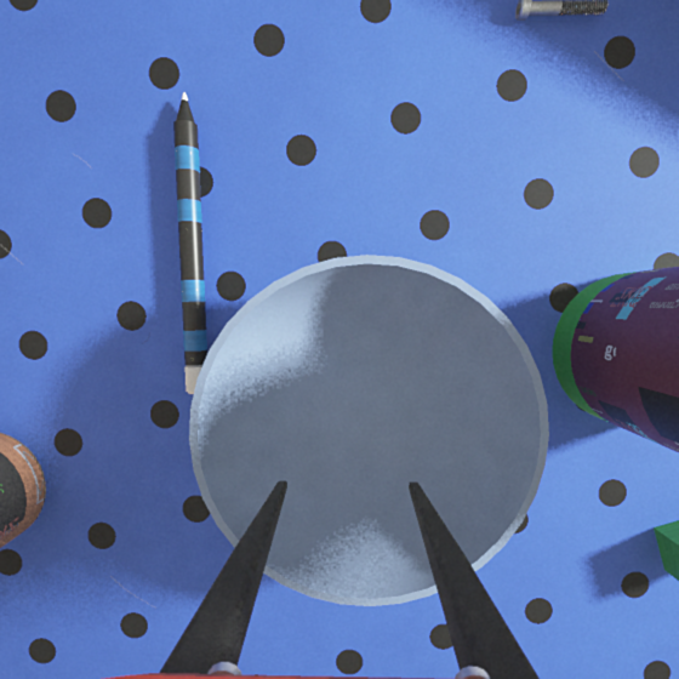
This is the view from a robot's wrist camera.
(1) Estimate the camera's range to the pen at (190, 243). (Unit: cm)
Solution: Approx. 17.2 centimetres.
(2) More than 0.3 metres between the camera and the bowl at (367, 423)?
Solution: No.
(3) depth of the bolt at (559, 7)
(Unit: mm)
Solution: Approx. 167 millimetres.
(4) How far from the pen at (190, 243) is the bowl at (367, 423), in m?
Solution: Approx. 0.111 metres.
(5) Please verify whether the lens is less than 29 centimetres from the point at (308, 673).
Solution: Yes.
